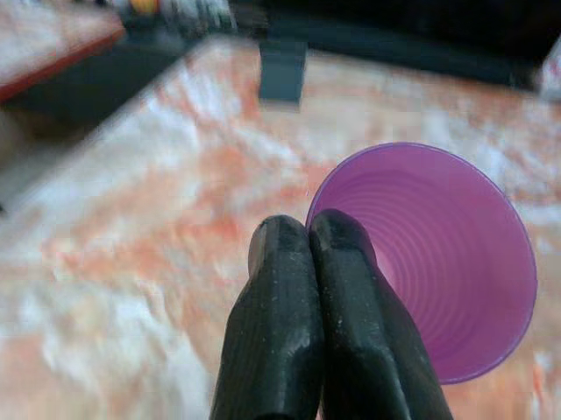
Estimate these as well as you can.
the surface at (178, 330) → the surface at (439, 401) length: 228 mm.
deeper object, the surface at (468, 305) vs the surface at (178, 330): The surface at (178, 330).
the surface at (151, 254) distance from viewpoint: 302 mm.
